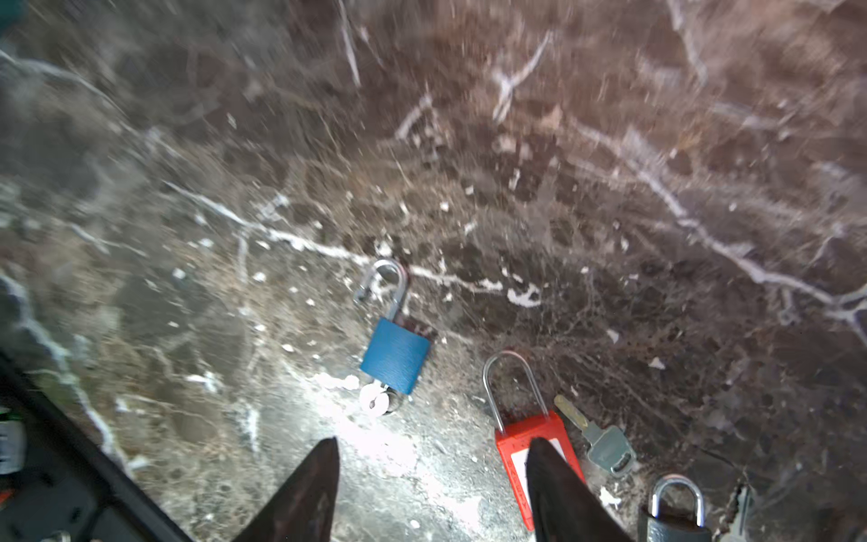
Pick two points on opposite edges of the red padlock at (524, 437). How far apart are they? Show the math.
Actual span ≈ 3.9 cm
Endpoints: (497, 448), (563, 424)
Apparent span = √((563 − 497)² + (448 − 424)²) = 70 px
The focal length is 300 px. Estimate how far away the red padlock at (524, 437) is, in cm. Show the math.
Distance from the camera = focal length × actual span / apparent span = 300 × 3.9 / 70 = 16.7 cm
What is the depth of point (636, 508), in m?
0.17
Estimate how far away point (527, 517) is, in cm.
16.9
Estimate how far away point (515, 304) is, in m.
0.20
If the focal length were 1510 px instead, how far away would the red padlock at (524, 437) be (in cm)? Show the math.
Distance from the camera = focal length × actual span / apparent span = 1510 × 3.9 / 70 = 84.1 cm
